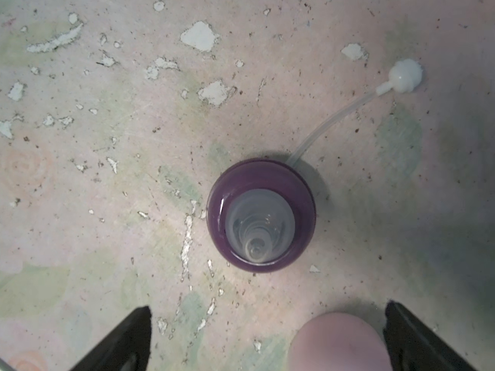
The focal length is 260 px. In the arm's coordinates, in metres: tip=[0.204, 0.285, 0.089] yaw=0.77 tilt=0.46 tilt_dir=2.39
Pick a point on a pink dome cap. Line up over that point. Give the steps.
Pink dome cap: pixel (340, 352)
Where the gripper would land: (265, 261)
Offset right in the image ~ 0.042 m
Offset up in the image ~ -0.043 m
Image right, in the arm's axes = (cos(yaw), sin(yaw)) = (cos(0.77), sin(0.77)) = (0.718, 0.696)
Image up, in the arm's axes = (-sin(yaw), cos(yaw)) = (-0.696, 0.718)
Move = offset right * image right + offset up * image up = 0.042 * (0.718, 0.696) + (-0.043) * (-0.696, 0.718) = (0.060, -0.002) m
Target = tip + move = (0.204, 0.285) + (0.060, -0.002) = (0.264, 0.283) m
Distance to move = sqrt(0.060**2 + (-0.002)**2) = 0.060 m
Lined up before the move (within 0.02 m)? 0.060 >= 0.02, so no
